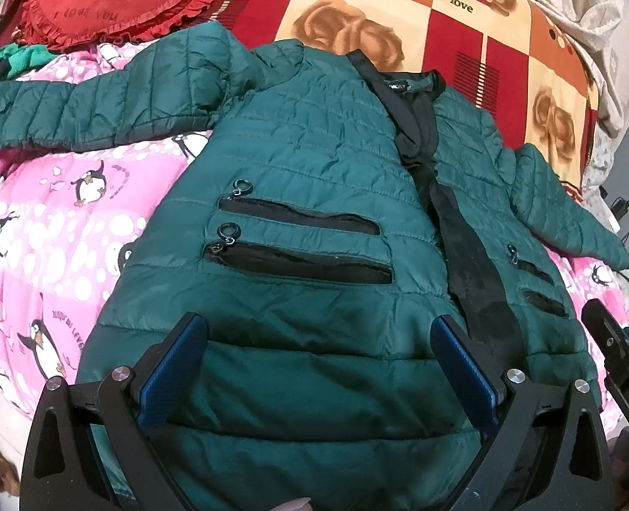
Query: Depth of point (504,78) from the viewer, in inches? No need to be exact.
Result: 15 inches
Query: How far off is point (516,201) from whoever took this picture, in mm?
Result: 349 millimetres
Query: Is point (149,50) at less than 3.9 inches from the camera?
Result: no
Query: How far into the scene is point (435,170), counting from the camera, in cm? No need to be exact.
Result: 31 centimetres
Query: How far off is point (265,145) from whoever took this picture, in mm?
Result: 218 millimetres
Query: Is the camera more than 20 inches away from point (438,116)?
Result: no
